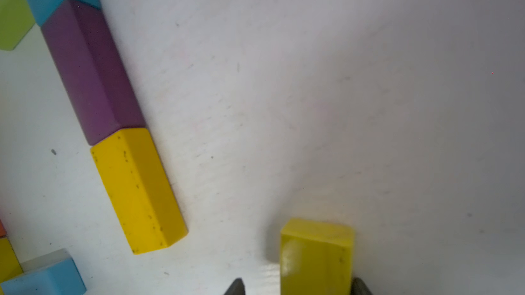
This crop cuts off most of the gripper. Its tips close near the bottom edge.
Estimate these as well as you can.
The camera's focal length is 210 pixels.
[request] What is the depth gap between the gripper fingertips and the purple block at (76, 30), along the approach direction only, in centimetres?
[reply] Roughly 5.1 centimeters.
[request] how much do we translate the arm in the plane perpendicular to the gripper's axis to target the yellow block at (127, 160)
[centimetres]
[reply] Left by 8.2 centimeters; up by 4.5 centimeters.
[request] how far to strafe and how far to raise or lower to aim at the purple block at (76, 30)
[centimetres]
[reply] Left by 10.1 centimeters; up by 9.7 centimeters.
